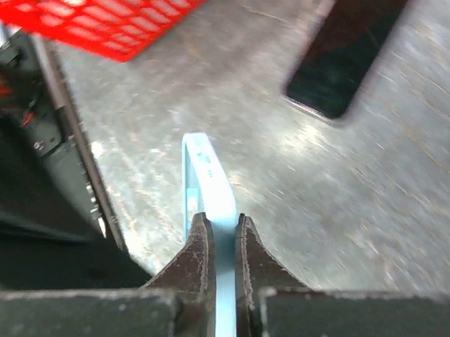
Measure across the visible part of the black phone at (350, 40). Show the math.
True size ≈ 6.2 cm
Endpoints: (321, 24), (376, 55)
Size in pixels = √((376 - 321)² + (55 - 24)²) = 63 px
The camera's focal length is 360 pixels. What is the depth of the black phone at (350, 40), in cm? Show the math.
Depth = focal length × true size / size in pixels = 360 × 6.2 / 63 = 35.4 cm
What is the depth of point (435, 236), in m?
0.302
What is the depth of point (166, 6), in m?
0.393
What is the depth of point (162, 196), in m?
0.415
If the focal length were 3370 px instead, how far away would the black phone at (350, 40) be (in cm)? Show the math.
Depth = focal length × true size / size in pixels = 3370 × 6.2 / 63 = 331.7 cm
